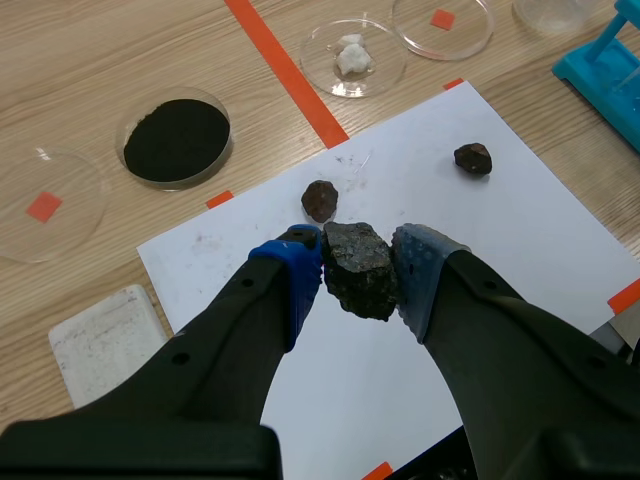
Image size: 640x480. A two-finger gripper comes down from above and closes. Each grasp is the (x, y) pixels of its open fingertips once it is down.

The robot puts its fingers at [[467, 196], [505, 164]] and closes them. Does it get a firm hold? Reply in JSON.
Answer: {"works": false, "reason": "slips"}

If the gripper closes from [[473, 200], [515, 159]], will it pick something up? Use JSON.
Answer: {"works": false, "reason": "slips"}

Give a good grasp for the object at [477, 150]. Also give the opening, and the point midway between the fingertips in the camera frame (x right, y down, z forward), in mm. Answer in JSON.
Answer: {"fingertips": [[452, 181], [489, 146]], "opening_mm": 46, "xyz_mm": [114, -64, 302]}

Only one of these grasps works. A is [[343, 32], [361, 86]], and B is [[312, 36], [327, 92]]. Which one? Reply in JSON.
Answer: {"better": "A", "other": "misses"}

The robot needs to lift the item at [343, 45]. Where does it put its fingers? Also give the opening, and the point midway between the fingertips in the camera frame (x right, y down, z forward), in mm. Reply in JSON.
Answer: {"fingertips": [[323, 61], [380, 55]], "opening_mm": 50, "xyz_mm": [25, -165, 342]}

